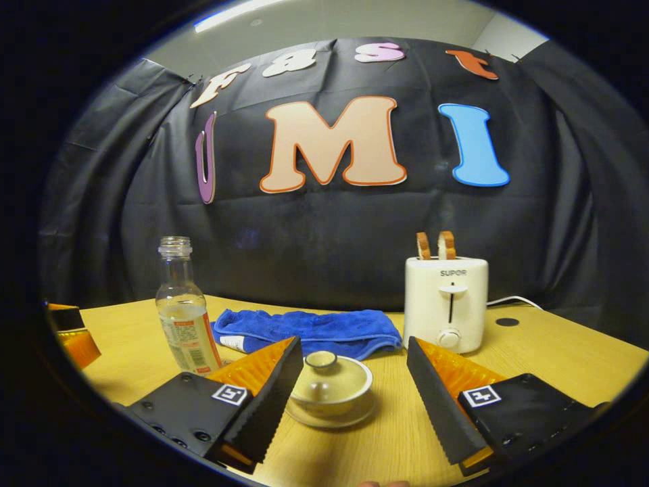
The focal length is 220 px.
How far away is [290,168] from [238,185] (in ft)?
0.585

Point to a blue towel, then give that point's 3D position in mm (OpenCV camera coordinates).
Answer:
[314, 333], at (-22, 166, 329)

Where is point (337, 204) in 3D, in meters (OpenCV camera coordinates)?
(0.030, -0.105, 0.506)

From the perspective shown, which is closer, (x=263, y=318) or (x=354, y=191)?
(x=263, y=318)

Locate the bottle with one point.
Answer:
[183,311]

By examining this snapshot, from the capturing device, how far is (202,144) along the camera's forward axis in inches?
24.59

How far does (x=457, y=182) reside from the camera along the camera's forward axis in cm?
42.0

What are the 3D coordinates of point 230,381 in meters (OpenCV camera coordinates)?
(-0.052, 0.076, 0.081)

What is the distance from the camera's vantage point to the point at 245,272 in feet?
2.021

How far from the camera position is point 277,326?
0.347 meters

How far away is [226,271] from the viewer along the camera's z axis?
2.101ft

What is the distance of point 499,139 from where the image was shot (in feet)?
1.208

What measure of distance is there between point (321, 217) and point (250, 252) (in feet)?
0.791

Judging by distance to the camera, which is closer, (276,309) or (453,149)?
(453,149)

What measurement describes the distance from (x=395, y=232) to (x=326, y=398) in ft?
1.374

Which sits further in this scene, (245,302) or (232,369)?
(245,302)

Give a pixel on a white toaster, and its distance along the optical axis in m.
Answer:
(446, 302), 0.239 m

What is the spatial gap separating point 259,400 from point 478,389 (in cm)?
9.2

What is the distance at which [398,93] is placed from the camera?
1.477 feet

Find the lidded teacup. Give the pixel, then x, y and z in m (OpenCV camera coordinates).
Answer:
(329, 387), at (-0.002, 0.137, 0.146)

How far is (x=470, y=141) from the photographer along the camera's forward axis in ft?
1.302
